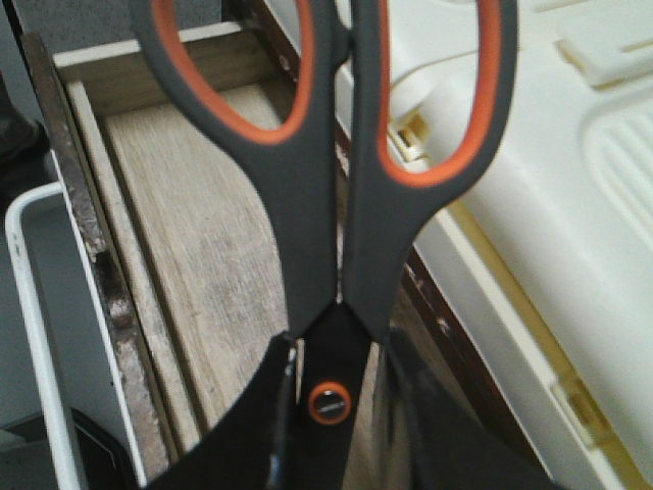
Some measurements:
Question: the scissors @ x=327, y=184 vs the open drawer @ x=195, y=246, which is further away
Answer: Farther: the open drawer

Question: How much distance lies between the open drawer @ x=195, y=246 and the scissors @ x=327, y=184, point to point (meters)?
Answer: Straight line: 0.213 m.

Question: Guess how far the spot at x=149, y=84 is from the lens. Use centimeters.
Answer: About 31.9 cm.

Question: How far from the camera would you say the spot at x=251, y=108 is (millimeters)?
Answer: Depth: 350 mm.

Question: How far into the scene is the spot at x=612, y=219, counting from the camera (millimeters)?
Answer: Somewhere near 162 mm.

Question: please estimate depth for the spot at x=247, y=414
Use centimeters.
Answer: Roughly 8.0 cm from the viewpoint.

